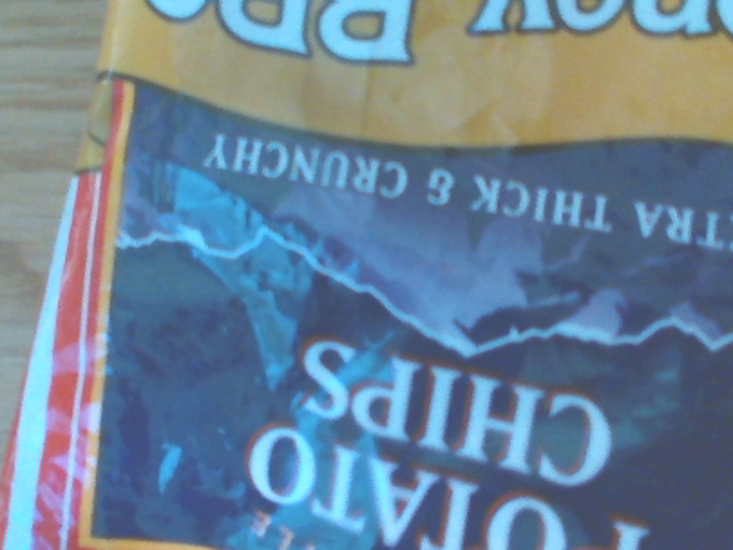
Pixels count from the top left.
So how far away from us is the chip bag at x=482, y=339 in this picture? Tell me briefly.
Looks like 12.5 centimetres.
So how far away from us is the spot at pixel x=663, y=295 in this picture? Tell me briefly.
Looks like 12.3 centimetres.
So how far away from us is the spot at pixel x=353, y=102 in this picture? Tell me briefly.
Looks like 12.5 centimetres.
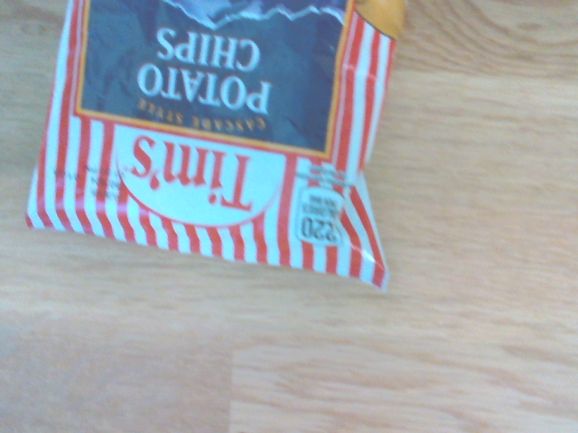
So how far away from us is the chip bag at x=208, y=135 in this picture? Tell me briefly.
Looks like 18.6 centimetres.
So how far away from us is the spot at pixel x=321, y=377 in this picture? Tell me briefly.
Looks like 20.7 centimetres.
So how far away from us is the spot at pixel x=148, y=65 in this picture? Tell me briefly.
Looks like 18.8 centimetres.
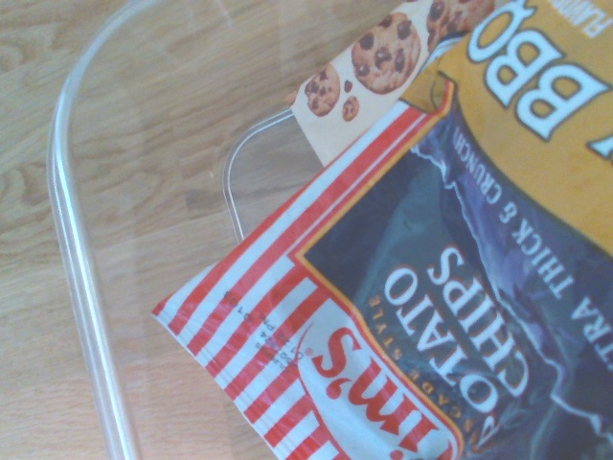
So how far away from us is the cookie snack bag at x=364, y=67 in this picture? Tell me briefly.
Looks like 20.5 centimetres.
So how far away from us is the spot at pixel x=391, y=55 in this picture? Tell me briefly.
Looks like 19.8 centimetres.
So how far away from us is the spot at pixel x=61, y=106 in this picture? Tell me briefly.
Looks like 17.4 centimetres.
